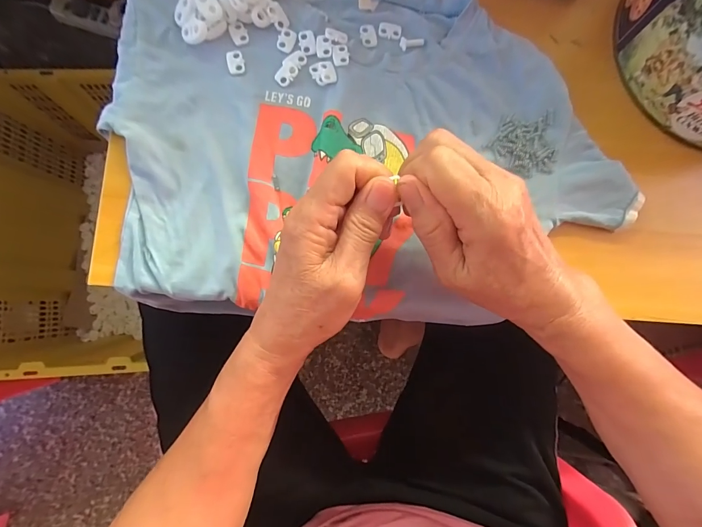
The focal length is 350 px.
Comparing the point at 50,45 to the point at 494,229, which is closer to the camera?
the point at 494,229

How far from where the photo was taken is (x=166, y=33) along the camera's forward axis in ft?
0.888

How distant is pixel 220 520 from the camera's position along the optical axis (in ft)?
0.752

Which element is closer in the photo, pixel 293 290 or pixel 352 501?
pixel 293 290

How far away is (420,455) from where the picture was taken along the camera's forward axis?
377 mm

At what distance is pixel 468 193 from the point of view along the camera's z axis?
0.176 m

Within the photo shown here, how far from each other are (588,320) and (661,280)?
0.169 m

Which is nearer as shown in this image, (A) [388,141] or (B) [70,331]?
(A) [388,141]

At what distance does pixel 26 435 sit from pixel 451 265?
929 mm

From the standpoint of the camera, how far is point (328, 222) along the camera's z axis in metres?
0.196

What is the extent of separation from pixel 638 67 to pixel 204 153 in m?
0.351

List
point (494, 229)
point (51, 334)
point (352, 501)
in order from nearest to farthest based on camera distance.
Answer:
point (494, 229) → point (352, 501) → point (51, 334)

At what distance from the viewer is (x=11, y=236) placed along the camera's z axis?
1.928 feet

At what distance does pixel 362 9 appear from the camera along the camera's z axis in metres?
0.284

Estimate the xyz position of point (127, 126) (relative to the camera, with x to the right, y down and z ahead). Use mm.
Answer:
(-160, -98, 252)

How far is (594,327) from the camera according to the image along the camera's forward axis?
0.671 ft

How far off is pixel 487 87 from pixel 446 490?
377mm

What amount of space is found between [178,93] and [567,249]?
1.076 ft

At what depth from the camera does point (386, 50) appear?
28.5cm

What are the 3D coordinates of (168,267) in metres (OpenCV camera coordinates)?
(-0.132, 0.003, 0.255)

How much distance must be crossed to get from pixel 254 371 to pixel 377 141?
190 mm

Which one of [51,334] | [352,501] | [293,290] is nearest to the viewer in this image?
[293,290]

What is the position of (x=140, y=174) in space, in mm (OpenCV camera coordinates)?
(-153, -65, 256)
